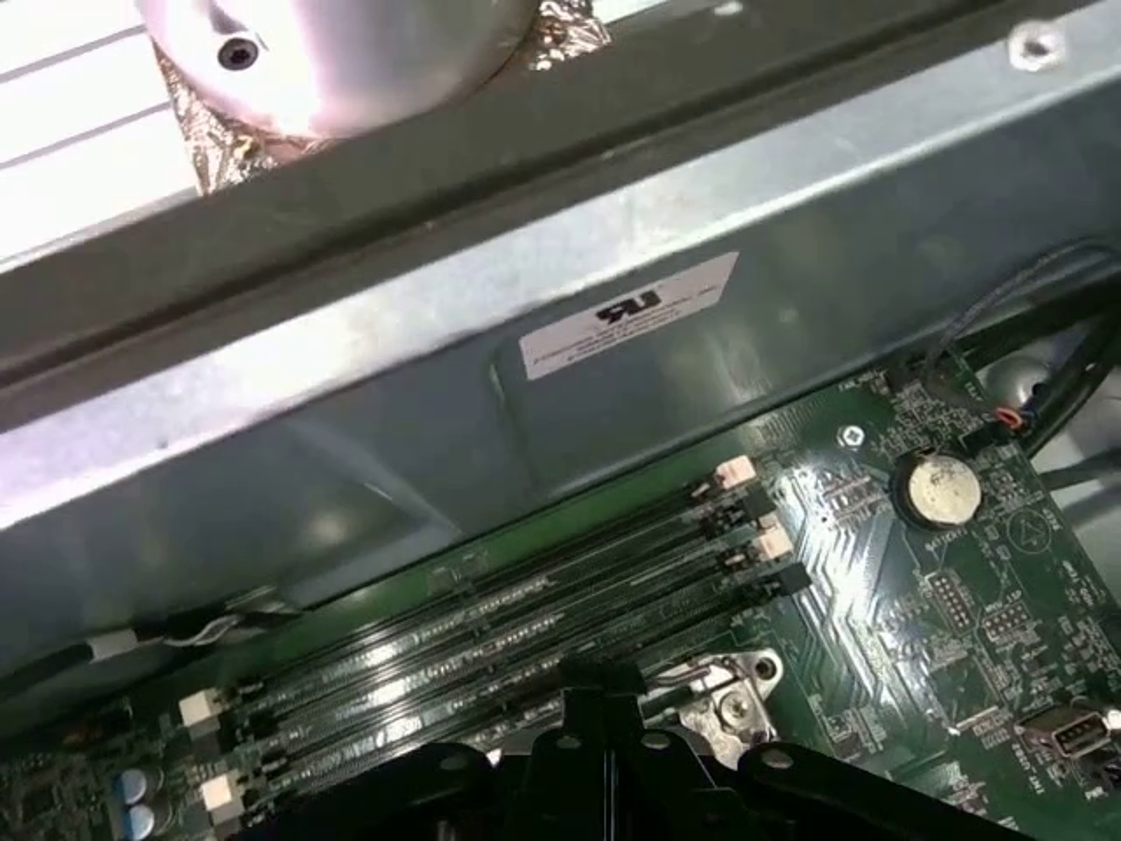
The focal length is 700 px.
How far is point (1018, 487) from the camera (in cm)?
19.9
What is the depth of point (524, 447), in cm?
13.5
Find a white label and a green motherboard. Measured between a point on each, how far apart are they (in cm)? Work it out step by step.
White label: at (592, 332), depth ≈ 9.4 cm
Green motherboard: at (948, 656), depth ≈ 18.7 cm
Offset across the image ≈ 12.6 cm
Depth offset = 18.7 - 9.4 = 9.3 cm
Distance = sqrt(offset across the image^2 + depth offset^2) = sqrt(12.6^2 + 9.3^2) = 15.7 cm
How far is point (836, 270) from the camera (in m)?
0.112
